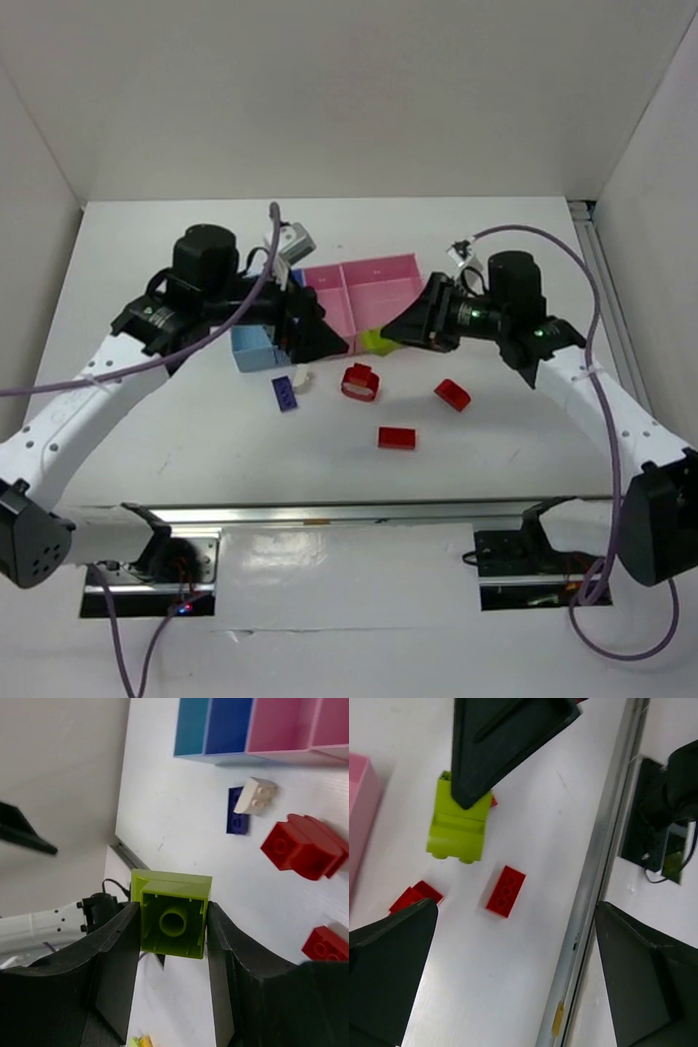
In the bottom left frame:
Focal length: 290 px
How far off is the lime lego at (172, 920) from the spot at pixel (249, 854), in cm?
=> 27.2
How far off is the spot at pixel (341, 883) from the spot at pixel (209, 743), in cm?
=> 21.7
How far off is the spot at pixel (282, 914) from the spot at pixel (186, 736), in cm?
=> 27.4
